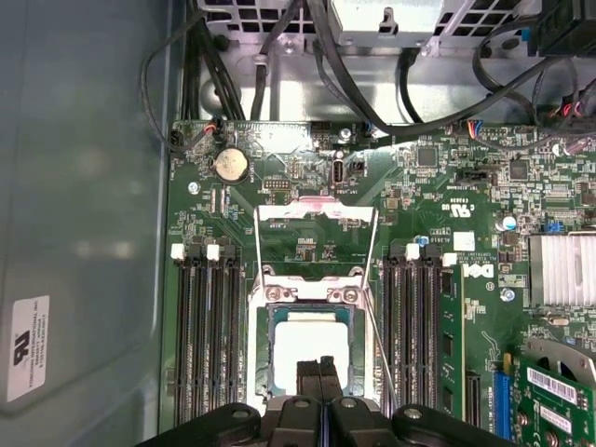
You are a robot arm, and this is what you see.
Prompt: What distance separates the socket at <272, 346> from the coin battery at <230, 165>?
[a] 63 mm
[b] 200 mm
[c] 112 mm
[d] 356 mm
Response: c

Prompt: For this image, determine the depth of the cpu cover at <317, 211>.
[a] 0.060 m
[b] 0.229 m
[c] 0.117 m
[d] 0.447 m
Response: b

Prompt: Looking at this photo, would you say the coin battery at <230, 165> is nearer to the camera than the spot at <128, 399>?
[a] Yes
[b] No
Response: b

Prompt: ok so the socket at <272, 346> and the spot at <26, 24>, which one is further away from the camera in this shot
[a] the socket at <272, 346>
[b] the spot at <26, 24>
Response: a

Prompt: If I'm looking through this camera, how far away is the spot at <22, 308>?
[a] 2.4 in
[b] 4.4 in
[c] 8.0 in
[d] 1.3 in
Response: b

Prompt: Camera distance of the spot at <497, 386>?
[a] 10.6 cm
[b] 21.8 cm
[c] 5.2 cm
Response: b

